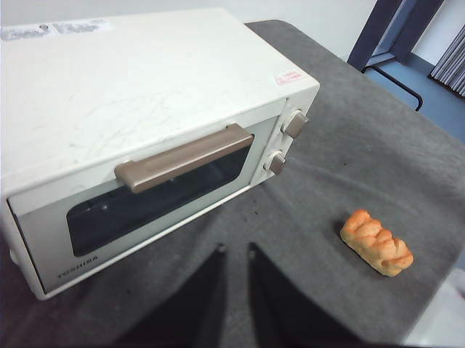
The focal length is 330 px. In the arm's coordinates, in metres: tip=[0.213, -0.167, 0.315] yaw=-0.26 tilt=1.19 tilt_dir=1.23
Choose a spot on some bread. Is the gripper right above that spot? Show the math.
Bread: pixel (377, 241)
Going straight down, the gripper lands: below the image
Gap right in the image ≈ 0.257 m
Gap up in the image ≈ 0.217 m
Image right, in the arm's axes = (cos(yaw), sin(yaw)) = (cos(-0.26), sin(-0.26)) = (0.966, -0.257)
Image up, in the arm's axes = (-sin(yaw), cos(yaw)) = (0.257, 0.966)
Move = gap right × image right + gap up × image up = 0.257 × (0.966, -0.257) + 0.217 × (0.257, 0.966) = (0.304, 0.144) m
Goal = tip + move = (0.213, -0.167) + (0.304, 0.144) = (0.517, -0.023) m
Length of the move = √(0.304² + 0.144²) = 0.336 m
Lined up (within 0.02 m)? 0.336 ≥ 0.02, so no
